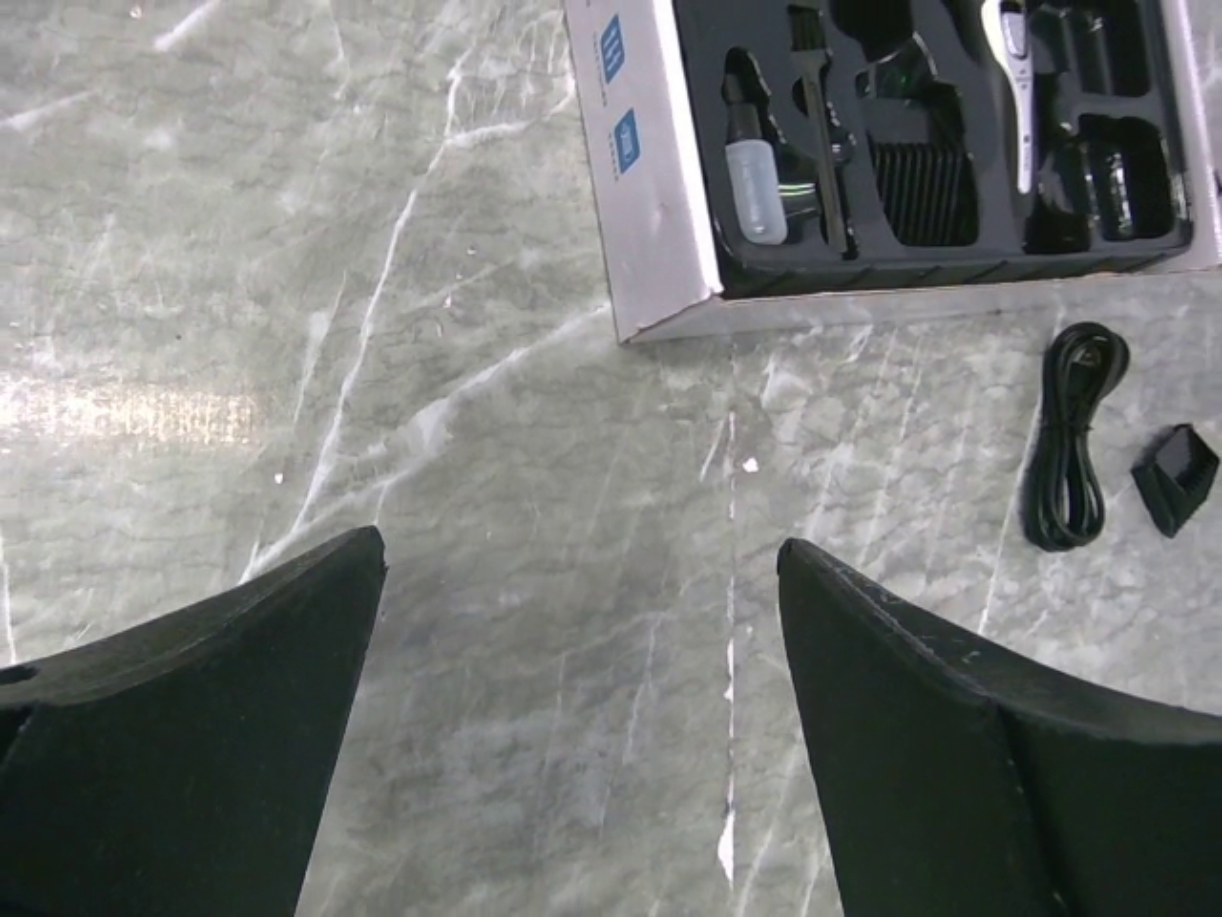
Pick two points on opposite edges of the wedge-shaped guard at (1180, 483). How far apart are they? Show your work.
Actual size ≈ 4.1 cm
Edge pixels: (1145, 448), (1200, 504)
Size in the image = √((1200 − 1145)² + (504 − 448)²) = 78 px
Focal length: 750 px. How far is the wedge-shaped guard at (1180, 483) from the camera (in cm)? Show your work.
Distance = focal length × actual size / size in the image = 750 × 4.1 / 78 = 39.4 cm
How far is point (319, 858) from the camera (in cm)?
21.3
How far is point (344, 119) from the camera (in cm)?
23.1
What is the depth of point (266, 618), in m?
0.099
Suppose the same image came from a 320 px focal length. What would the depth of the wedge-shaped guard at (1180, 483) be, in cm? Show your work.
Distance = focal length × actual size / size in the image = 320 × 4.1 / 78 = 16.8 cm
